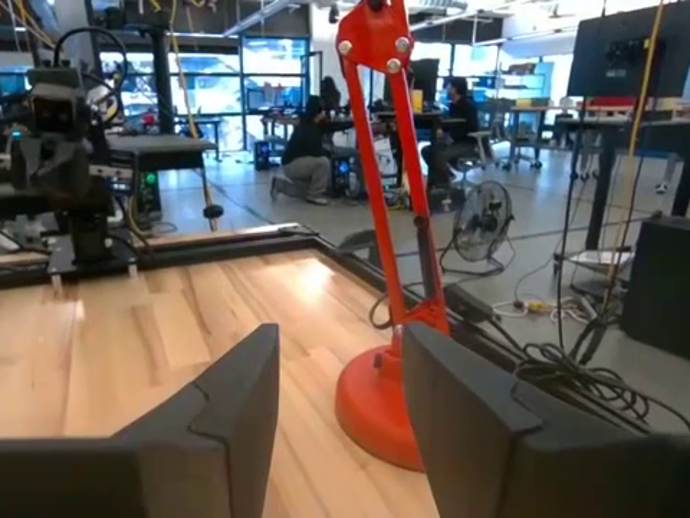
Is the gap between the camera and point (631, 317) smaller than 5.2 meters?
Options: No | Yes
Yes
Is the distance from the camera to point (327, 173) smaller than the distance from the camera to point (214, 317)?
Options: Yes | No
No
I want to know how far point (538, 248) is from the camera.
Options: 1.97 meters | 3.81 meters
3.81 meters
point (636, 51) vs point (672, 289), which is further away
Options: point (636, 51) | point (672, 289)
point (636, 51)
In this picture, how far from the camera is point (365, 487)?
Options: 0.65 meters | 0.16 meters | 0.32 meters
0.32 meters
